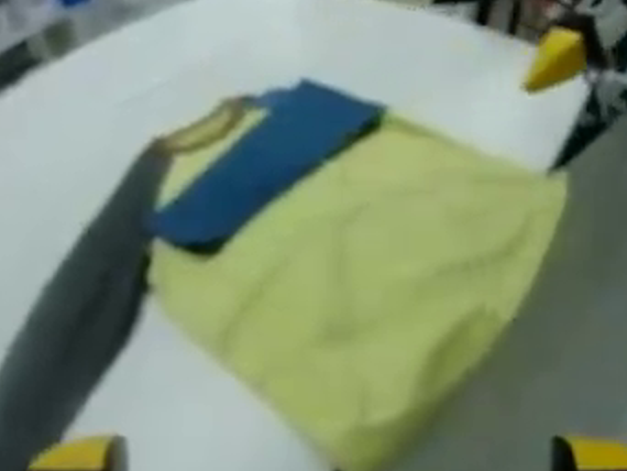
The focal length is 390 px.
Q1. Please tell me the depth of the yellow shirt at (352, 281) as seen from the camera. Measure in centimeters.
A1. 30.7 cm

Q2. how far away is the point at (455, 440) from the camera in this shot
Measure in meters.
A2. 0.214 m

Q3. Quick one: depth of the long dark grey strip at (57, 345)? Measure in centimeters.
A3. 27.7 cm

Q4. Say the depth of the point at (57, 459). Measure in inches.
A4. 2.8 in

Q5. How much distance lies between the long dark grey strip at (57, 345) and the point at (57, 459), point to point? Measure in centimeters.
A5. 26.3 cm

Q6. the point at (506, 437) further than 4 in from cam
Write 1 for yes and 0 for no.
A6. 1

